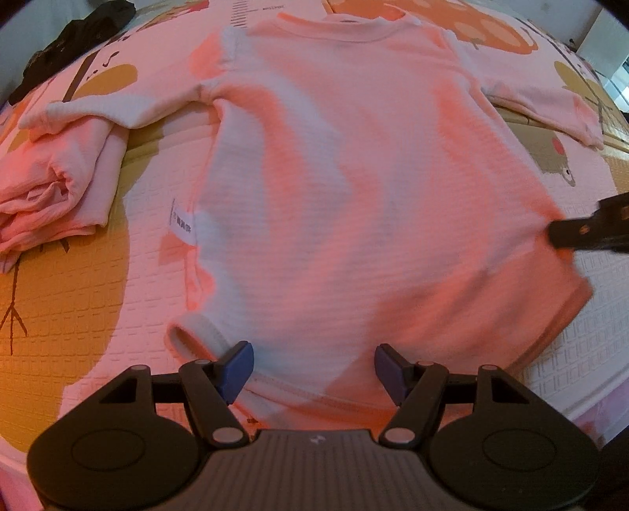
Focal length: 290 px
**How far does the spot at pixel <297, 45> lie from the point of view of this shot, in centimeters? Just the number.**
22.1

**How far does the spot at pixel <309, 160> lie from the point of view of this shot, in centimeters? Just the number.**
18.2

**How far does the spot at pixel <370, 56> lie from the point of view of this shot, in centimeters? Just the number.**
21.5

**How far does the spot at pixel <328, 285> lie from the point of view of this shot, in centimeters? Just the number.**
15.8

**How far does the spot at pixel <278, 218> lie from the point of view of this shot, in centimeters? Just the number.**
16.8

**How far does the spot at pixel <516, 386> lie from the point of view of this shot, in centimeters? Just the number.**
7.2

